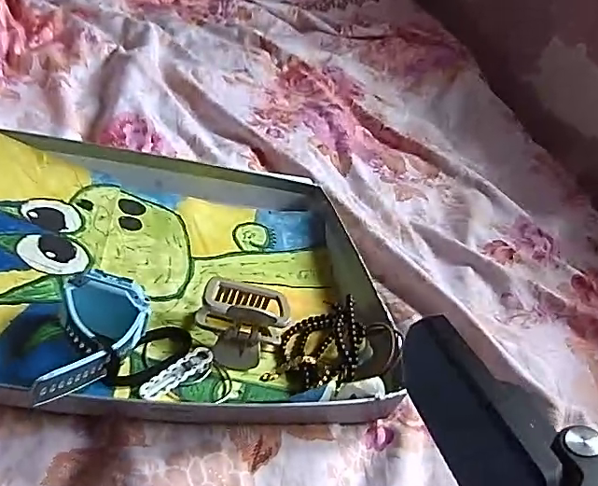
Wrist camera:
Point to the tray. (348, 255)
